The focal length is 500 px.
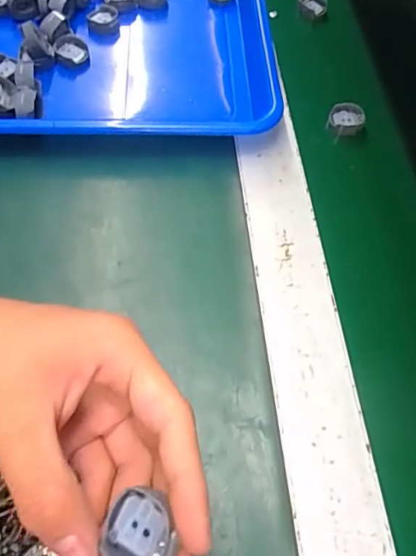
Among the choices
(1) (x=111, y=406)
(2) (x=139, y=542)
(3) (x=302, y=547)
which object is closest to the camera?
(2) (x=139, y=542)

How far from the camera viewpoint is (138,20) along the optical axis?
0.433m

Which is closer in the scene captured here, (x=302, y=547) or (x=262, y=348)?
(x=302, y=547)

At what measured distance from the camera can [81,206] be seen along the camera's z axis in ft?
1.173

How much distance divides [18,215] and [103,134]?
0.284ft

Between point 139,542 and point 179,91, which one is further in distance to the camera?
point 179,91

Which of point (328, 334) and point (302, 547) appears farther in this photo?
point (328, 334)

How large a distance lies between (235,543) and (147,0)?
420 mm

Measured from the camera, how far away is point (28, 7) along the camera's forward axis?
1.353ft

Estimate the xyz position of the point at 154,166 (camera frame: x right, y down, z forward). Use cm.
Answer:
(-4.0, -8.7, 37.2)

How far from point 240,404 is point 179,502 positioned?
0.371ft

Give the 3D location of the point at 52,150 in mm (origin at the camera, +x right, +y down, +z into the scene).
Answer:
(-118, -99, 372)

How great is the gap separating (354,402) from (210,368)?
0.281 feet

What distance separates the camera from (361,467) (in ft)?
0.963

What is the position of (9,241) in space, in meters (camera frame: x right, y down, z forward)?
(-0.136, -0.028, 0.349)

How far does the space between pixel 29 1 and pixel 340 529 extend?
44.8cm

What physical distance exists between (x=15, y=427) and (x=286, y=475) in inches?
6.19

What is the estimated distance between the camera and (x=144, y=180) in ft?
1.206

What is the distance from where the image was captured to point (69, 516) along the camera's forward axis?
19.1 cm

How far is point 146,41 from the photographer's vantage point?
42.2 centimetres

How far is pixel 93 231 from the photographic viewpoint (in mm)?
348

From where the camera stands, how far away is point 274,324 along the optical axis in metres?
0.323

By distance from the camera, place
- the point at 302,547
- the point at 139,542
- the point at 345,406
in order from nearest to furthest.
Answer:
the point at 139,542 < the point at 302,547 < the point at 345,406
